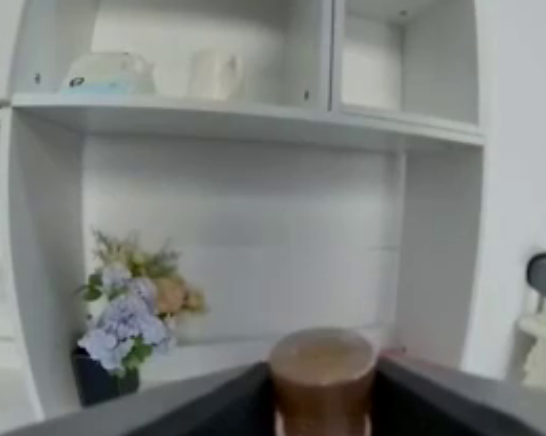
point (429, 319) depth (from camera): 23.3 in
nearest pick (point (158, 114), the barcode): Not visible
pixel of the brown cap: (324, 388)
